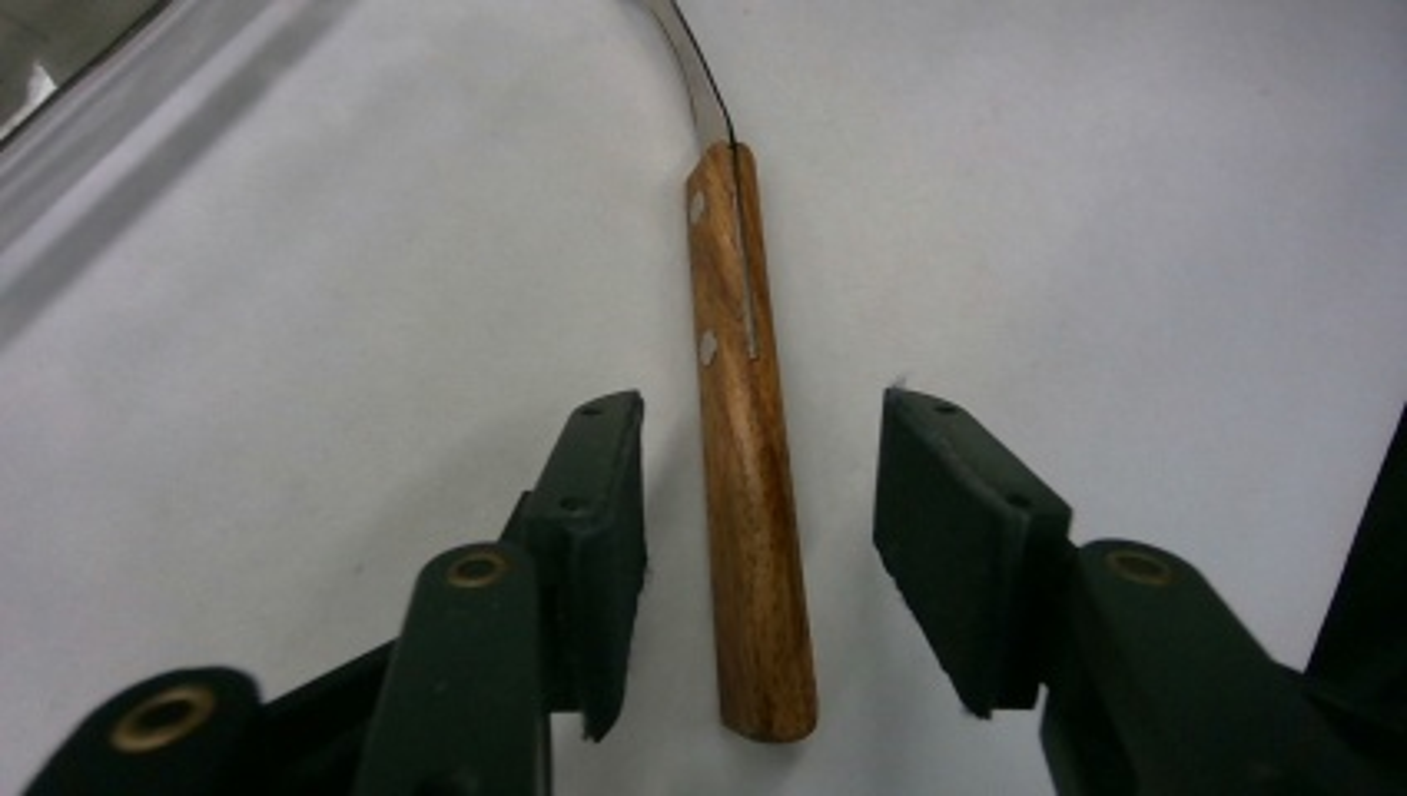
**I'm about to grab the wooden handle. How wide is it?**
Around 1.3 centimetres, I'd say.

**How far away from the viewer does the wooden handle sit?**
I'd estimate 11.0 centimetres.

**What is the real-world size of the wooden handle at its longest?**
Maybe 9.5 centimetres.

